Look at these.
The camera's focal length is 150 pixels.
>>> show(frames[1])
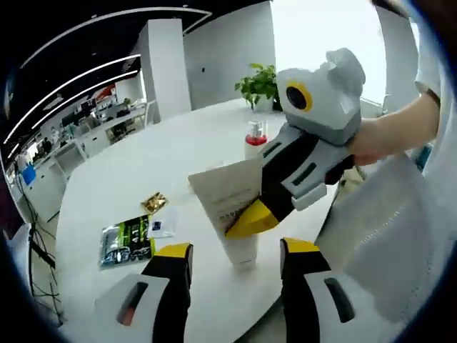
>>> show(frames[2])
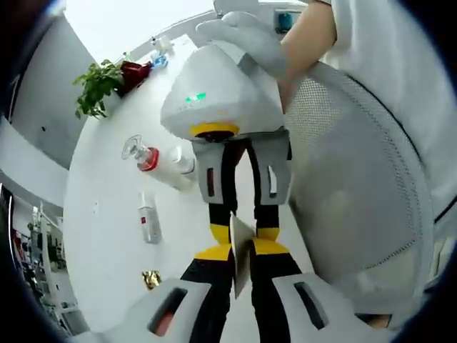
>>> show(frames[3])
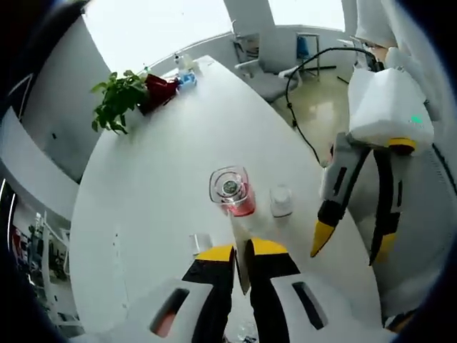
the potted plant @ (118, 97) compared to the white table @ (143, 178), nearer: The white table
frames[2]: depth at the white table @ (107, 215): 13.9 in
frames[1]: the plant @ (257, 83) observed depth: 33.4 in
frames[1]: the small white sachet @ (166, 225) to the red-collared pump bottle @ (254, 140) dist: 10.0 in
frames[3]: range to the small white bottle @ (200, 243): 10.1 in
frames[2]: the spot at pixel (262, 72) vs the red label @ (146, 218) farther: The red label @ (146, 218)
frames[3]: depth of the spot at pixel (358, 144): 3.7 in
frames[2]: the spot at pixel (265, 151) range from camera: 4.8 in
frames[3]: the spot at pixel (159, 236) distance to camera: 12.0 in
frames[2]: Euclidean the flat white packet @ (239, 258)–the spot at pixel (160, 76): 34.0 in
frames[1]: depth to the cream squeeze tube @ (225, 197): 4.8 in
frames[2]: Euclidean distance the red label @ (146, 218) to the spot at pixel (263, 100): 13.0 in
